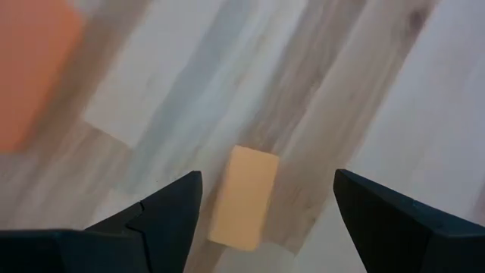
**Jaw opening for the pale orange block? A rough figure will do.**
32 millimetres.

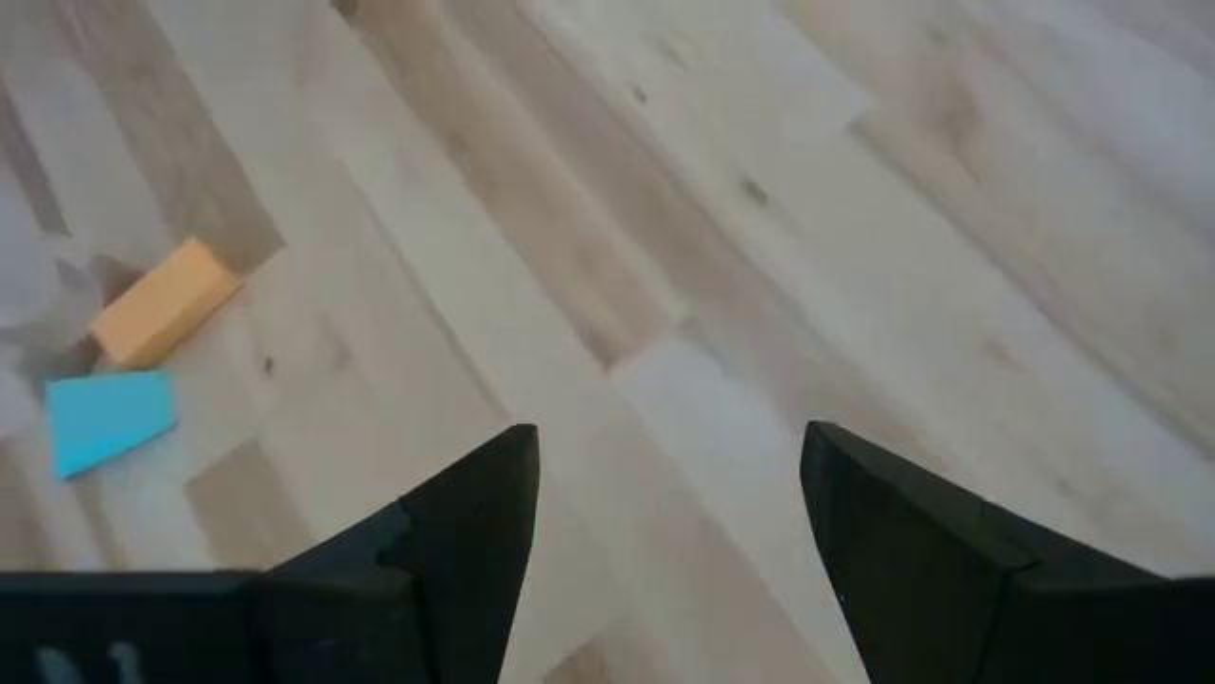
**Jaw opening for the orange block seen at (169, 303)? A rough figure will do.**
35 millimetres.

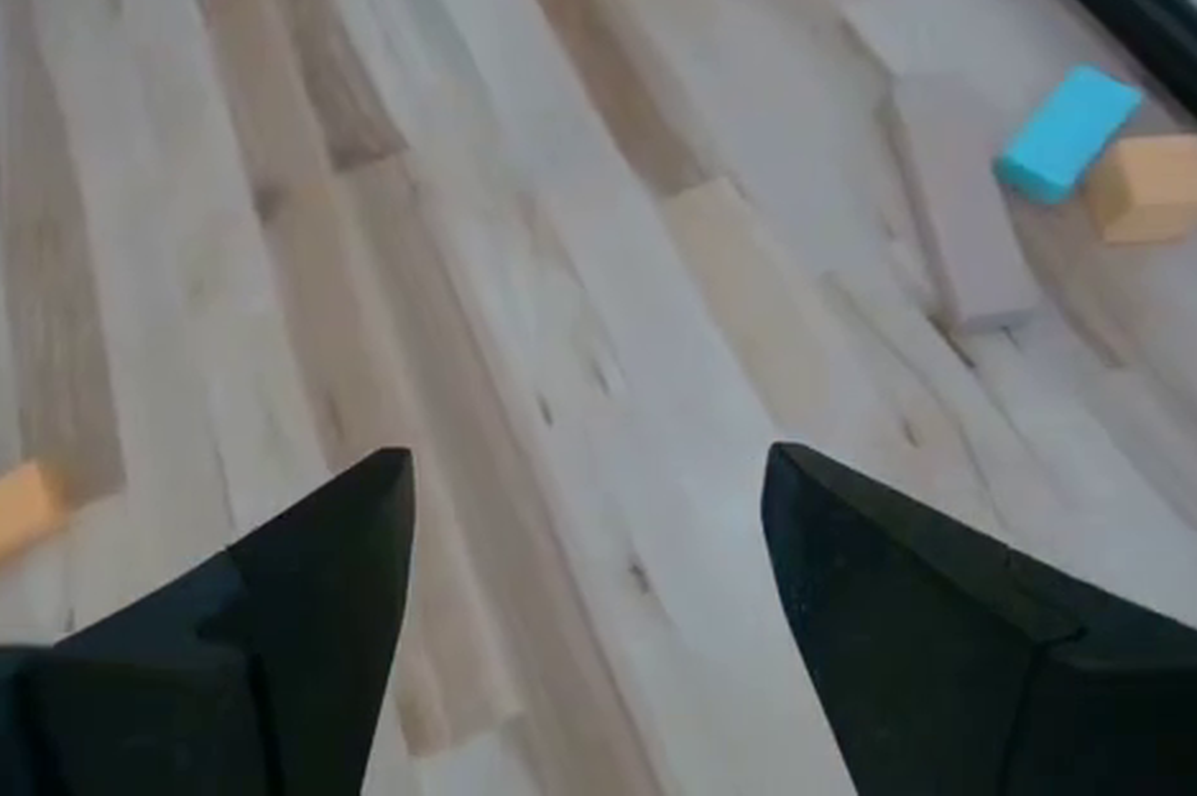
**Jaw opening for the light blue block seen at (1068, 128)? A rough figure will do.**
31 millimetres.

